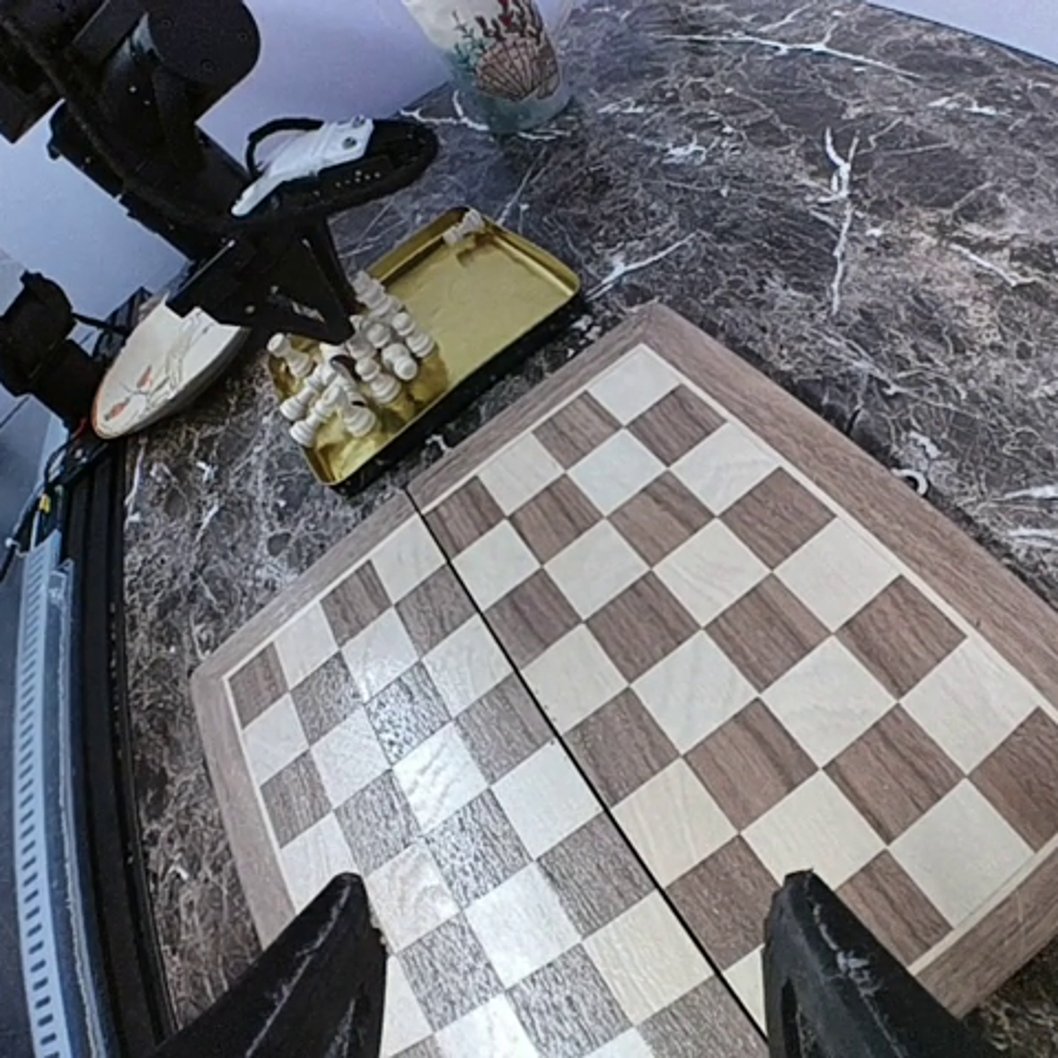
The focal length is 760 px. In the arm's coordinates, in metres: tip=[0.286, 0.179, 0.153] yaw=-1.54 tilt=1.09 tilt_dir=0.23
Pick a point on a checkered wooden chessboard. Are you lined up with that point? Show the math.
Checkered wooden chessboard: at (613, 684)
Going straight down, the gripper lands at: (729, 946)
Error right in the picture ~ -0.031 m
Error up in the picture ~ 0.086 m
Picture right, in the arm's axes = (cos(yaw), sin(yaw)) = (cos(-1.54), sin(-1.54)) = (0.031, -1.000)
Picture up, in the arm's axes = (-sin(yaw), cos(yaw)) = (1.000, 0.031)
Move = error right * picture right + error up * picture up = -0.031 * (0.031, -1.000) + 0.086 * (1.000, 0.031) = (0.085, 0.034) m
Goal = tip + move = (0.286, 0.179) + (0.085, 0.034) = (0.371, 0.213) m
Length of the move = sqrt(0.085**2 + 0.034**2) = 0.092 m
Lined up (within 0.02 m)? 0.092 >= 0.02, so no
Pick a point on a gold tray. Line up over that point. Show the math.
Gold tray: at (486, 296)
Going straight down, the gripper lands at: (729, 946)
Error right in the picture ~ -0.107 m
Error up in the picture ~ 0.347 m
Picture right, in the arm's axes = (cos(yaw), sin(yaw)) = (cos(-1.54), sin(-1.54)) = (0.031, -1.000)
Picture up, in the arm's axes = (-sin(yaw), cos(yaw)) = (1.000, 0.031)
Move = error right * picture right + error up * picture up = -0.107 * (0.031, -1.000) + 0.347 * (1.000, 0.031) = (0.344, 0.118) m
Goal = tip + move = (0.286, 0.179) + (0.344, 0.118) = (0.630, 0.297) m
Length of the move = sqrt(0.344**2 + 0.118**2) = 0.364 m
Lined up to begin with (within 0.02 m)? 0.364 >= 0.02, so no
